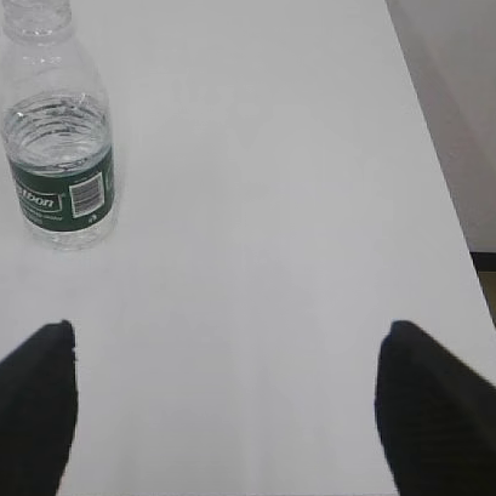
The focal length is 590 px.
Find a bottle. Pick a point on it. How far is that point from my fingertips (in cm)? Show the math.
Where the fingertips would meet: at (223, 342), depth ≈ 12.1 cm
Bottle: at (58, 119), depth ≈ 30.9 cm
Forward = object depth - fingertip depth = 30.9 - 12.1 = 18.8 cm
Right of the fingertips ≈ -8.7 cm
Down from the fingertips ≈ -7.7 cm
Distance = √(forward² + right² + down²) = √(18.8² + (-8.7)² + (-7.7)²) = 22.1 cm
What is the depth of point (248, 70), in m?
0.517
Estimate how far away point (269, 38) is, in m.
0.548
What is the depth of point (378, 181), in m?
0.456
